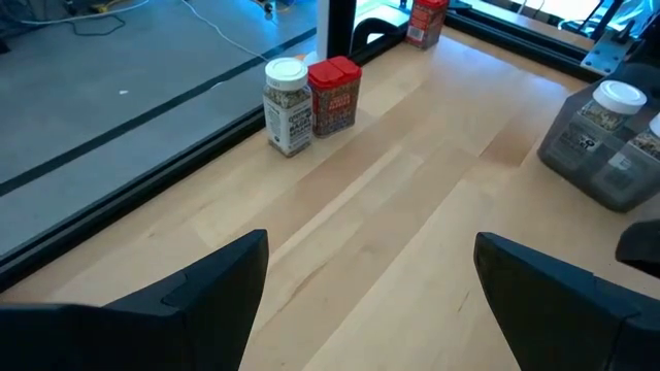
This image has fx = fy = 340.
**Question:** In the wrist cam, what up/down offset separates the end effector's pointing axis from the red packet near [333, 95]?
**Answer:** up by 2.4 cm

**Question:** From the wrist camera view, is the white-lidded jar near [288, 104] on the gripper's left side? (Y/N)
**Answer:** Y

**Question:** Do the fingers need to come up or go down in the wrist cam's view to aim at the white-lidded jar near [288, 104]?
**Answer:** up

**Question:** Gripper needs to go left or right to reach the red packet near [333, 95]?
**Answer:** left

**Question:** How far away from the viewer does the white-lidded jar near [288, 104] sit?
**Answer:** 35.8 cm

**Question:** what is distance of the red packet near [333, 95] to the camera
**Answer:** 40.1 cm

